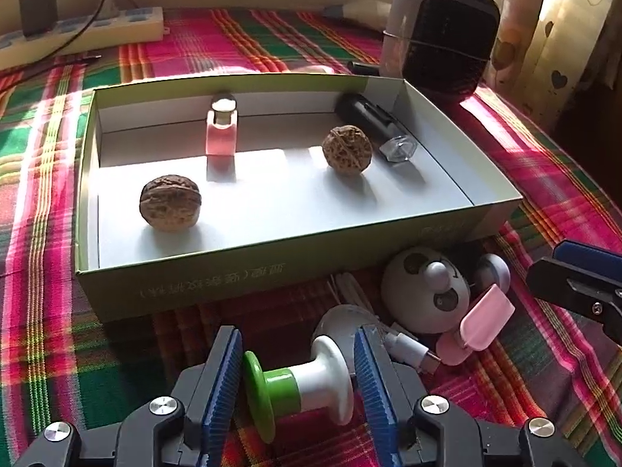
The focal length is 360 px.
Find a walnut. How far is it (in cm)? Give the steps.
Pixel: (171, 211)
Opposite edges: (170, 174), (170, 232)
Size in pixels = 232 - 174 = 58 px
Actual size ≈ 2.7 cm
Distance from the camera = focal length * actual size / size in pixels = 360 * 2.7 / 58 = 16.8 cm
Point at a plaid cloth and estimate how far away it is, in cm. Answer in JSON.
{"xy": [2, 373], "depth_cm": 10.9}
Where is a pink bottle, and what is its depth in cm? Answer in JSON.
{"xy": [222, 134], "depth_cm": 20.3}
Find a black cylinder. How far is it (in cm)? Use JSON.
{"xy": [372, 122], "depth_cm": 24.3}
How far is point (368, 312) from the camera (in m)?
0.14
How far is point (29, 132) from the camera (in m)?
0.21
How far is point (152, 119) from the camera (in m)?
0.22
